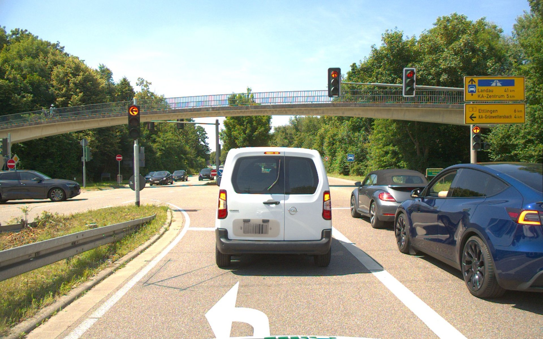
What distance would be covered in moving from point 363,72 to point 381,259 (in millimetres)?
34090

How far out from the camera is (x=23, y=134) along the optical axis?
44438 millimetres

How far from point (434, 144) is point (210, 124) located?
24404 millimetres

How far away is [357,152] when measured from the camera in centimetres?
5731

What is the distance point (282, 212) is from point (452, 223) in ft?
7.79

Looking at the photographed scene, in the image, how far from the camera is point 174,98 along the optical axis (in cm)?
3932

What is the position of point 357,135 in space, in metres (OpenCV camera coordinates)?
(10.33, -3.75, 57.99)

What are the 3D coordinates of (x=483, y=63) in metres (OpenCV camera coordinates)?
(17.12, -8.16, 37.66)

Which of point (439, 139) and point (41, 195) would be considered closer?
point (41, 195)

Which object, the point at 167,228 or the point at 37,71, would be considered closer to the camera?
the point at 167,228

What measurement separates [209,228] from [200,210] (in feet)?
15.8

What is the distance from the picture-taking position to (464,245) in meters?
5.95

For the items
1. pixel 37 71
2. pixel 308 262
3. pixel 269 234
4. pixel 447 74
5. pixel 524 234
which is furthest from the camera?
pixel 37 71

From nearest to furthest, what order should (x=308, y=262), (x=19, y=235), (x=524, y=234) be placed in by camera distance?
(x=524, y=234)
(x=308, y=262)
(x=19, y=235)

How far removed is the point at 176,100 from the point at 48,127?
46.0 feet

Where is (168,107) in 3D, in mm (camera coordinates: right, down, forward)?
(-9326, -4883, 39550)

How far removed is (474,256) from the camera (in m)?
5.70

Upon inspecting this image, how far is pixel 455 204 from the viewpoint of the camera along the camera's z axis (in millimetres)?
6423

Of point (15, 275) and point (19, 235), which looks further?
point (19, 235)

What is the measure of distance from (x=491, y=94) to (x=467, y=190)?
60.7 ft

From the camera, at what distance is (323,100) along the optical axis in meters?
35.9

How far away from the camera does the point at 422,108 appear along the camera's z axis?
3475 centimetres

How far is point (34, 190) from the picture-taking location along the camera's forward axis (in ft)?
77.1
